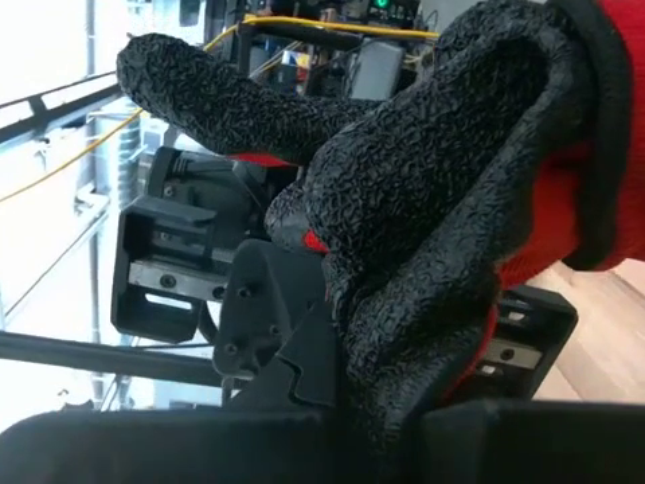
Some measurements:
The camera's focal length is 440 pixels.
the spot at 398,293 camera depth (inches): 3.2
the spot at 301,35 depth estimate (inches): 52.3
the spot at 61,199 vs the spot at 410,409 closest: spot at 410,409
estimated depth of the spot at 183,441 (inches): 1.3
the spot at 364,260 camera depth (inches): 3.3
